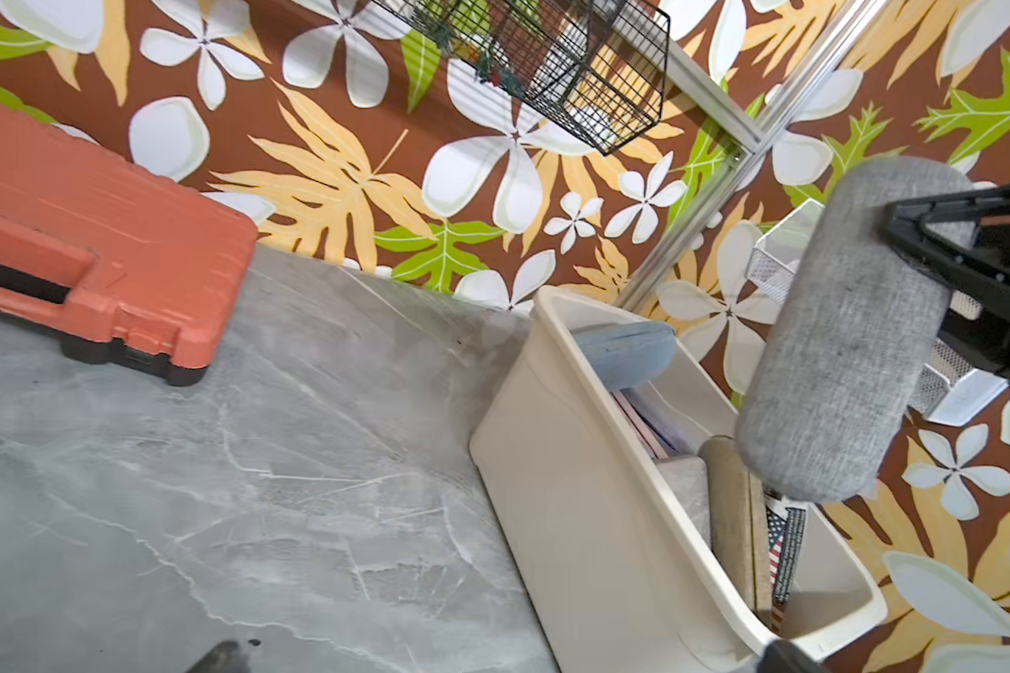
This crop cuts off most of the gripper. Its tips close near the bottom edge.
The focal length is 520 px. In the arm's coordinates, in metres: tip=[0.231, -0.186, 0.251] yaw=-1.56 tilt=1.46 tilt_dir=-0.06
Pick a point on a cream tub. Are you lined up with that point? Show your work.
Cream tub: pixel (565, 484)
Where the gripper would land if lowered straight down: below the picture
Gap right in the picture ≈ 0.151 m
Gap up in the picture ≈ 0.246 m
Picture right, in the arm's axes = (cos(yaw), sin(yaw)) = (cos(-1.56), sin(-1.56)) = (0.011, -1.000)
Picture up, in the arm's axes = (-sin(yaw), cos(yaw)) = (1.000, 0.011)
Move = gap right × picture right + gap up × picture up = 0.151 × (0.011, -1.000) + 0.246 × (1.000, 0.011) = (0.248, -0.148) m
Target = tip + move = (0.231, -0.186) + (0.248, -0.148) = (0.479, -0.334) m
Distance to move = √(0.248² + (-0.148)²) = 0.289 m
Lined up (within 0.02 m)? 0.289 ≥ 0.02, so no
